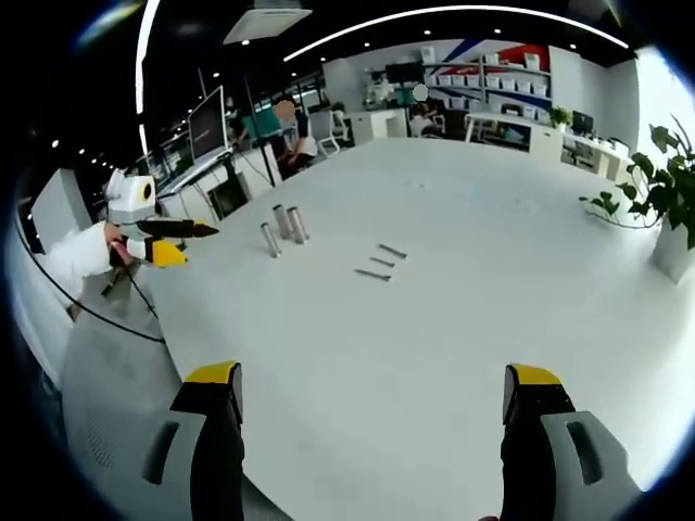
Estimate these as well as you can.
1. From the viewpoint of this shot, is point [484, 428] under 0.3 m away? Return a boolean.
True
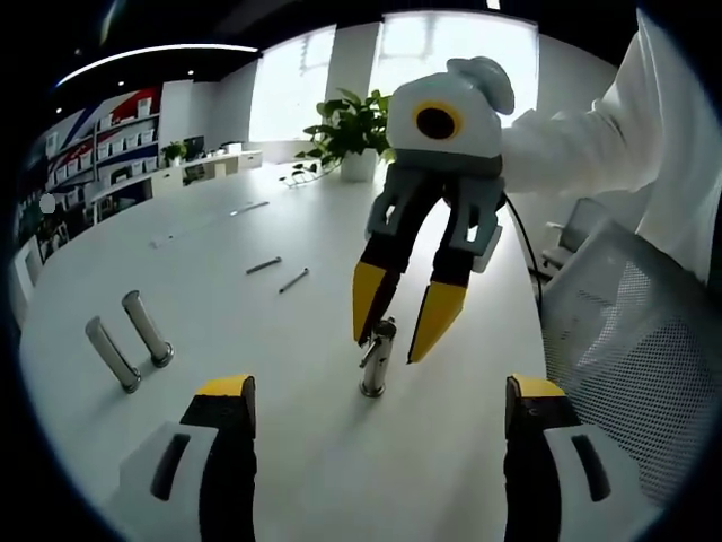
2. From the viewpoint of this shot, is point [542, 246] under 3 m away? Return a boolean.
True
